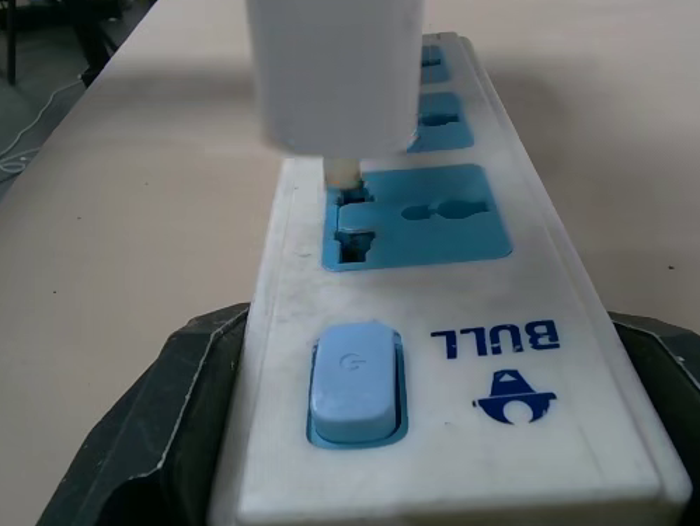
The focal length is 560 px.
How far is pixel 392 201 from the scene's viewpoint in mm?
103

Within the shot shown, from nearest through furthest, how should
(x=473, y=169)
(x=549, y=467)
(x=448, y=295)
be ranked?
1. (x=549, y=467)
2. (x=448, y=295)
3. (x=473, y=169)

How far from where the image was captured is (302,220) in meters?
0.102

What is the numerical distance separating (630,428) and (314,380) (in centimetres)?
3.8

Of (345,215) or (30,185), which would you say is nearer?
(345,215)

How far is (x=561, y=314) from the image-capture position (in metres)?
0.076

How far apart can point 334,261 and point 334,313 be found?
12mm

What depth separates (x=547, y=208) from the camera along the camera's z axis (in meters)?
0.099

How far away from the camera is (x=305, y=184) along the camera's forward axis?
4.43 inches

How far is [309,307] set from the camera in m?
0.083

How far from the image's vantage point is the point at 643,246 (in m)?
0.146

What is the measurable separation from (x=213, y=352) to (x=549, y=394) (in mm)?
44

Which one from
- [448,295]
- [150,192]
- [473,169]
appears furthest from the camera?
[150,192]

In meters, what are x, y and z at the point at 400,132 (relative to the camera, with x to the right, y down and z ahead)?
(0.007, -0.018, 0.078)

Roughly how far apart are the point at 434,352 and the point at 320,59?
1.57 inches

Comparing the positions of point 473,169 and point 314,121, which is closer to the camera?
point 314,121

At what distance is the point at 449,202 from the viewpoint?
0.336 feet

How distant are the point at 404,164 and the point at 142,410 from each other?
0.071 metres

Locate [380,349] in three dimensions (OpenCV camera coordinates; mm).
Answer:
(4, 11, 72)

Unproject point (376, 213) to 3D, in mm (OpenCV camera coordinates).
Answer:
(5, -9, 100)

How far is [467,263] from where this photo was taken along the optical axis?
87mm

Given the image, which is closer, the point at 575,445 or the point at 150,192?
the point at 575,445
